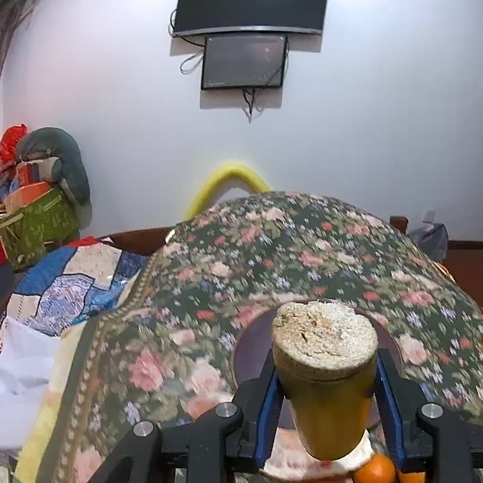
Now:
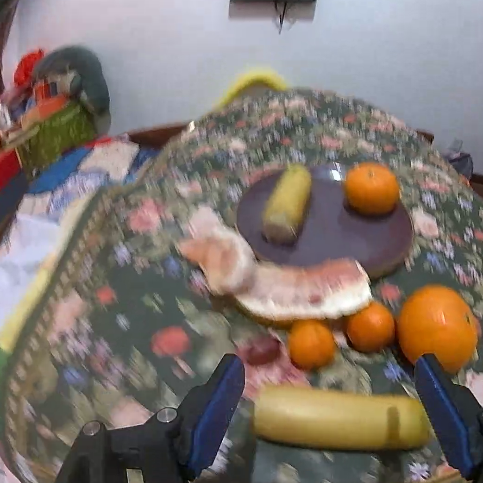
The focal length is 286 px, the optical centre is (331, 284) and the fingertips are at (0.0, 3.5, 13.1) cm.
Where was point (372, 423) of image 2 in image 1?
out of view
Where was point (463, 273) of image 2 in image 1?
[453, 396]
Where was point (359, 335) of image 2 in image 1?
out of view
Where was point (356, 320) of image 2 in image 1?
[362, 472]
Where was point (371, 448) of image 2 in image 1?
out of view
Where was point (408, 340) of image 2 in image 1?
out of view
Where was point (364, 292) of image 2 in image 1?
[366, 447]
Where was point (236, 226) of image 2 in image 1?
[235, 380]
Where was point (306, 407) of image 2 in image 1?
out of view
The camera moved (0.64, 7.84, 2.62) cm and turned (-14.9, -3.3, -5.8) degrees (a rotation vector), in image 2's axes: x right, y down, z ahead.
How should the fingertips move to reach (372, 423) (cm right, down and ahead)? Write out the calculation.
Same point in image 1: out of view, so can't triangulate
Estimated depth ≈ 14.9 cm
Right of the camera ≈ 2.4 cm
Down from the camera ≈ 8.0 cm
Offset = (right, down, depth) - fingertips = (2.4, 8.0, 14.9) - (0.0, 3.5, 13.1) = (2.4, 4.5, 1.8) cm
Is that point where the fingertips would close? no
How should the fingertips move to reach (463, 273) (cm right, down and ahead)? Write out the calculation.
Same point in image 1: (453, 396)
Lens distortion: too large to triangulate
Estimated depth ≈ 29.0 cm
Right of the camera ≈ 14.6 cm
Down from the camera ≈ -1.2 cm
Offset = (right, down, depth) - fingertips = (14.6, -1.2, 29.0) - (0.0, 3.5, 13.1) = (14.6, -4.7, 15.9) cm
Is that point where the fingertips would close? no
